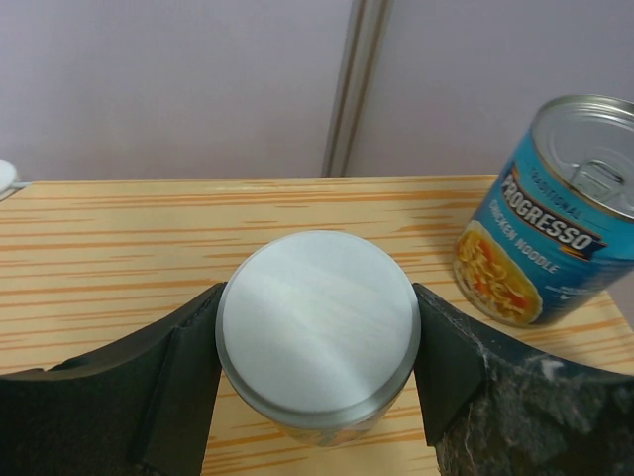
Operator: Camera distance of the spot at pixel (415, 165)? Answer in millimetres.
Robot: 454 millimetres.
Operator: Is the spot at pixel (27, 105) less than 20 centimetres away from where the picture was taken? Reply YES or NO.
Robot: NO.
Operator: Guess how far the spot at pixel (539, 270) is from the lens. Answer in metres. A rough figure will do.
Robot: 0.20 metres.
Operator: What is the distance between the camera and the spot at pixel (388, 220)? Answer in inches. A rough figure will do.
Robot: 11 inches.
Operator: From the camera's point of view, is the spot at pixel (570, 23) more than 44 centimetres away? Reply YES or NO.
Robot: NO.
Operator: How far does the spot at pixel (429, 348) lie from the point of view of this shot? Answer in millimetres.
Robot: 113 millimetres.
